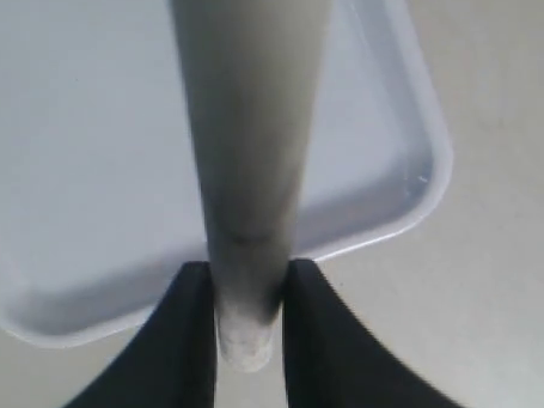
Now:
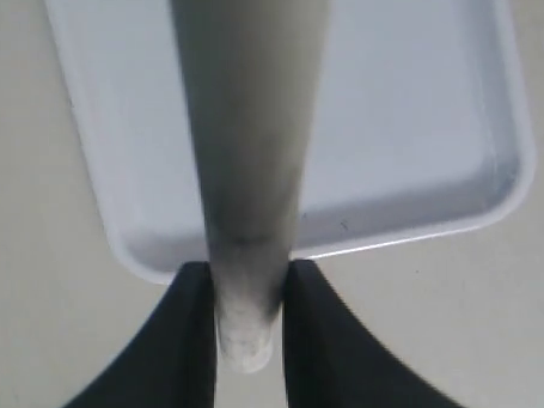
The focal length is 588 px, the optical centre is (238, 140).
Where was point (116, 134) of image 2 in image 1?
out of view
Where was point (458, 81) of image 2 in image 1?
[351, 74]
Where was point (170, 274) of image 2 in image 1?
[65, 337]
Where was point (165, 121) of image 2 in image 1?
[22, 170]
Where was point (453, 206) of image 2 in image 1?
[367, 215]
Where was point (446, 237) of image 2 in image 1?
[366, 248]
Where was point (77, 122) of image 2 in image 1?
out of view
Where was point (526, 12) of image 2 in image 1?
out of view
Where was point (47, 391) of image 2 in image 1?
out of view
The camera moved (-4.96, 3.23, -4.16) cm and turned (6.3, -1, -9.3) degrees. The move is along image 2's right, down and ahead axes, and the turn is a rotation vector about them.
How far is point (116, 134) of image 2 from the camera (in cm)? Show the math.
In image 1: out of view, so can't triangulate
Estimated depth ≈ 27.5 cm
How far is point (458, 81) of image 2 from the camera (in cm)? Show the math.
In image 1: (351, 74)
Lens distortion: small
With the camera's turn undone = (351, 74) rotated by (-6.3, 1, 9.3) degrees = (365, 158)
Disparity in x = 365 − 458 = -93 px
Pixels from centre = 365 − 238 = 127 px
Depth = (focal length × move right − pixels from centre × move ahead) ÷ disparity = (588 × (-4.96) − 127 × (-4.16)) ÷ (-93) = (-2916.48 − (-528.32)) ÷ (-93) = -2388.16 ÷ (-93) = 25.7 cm
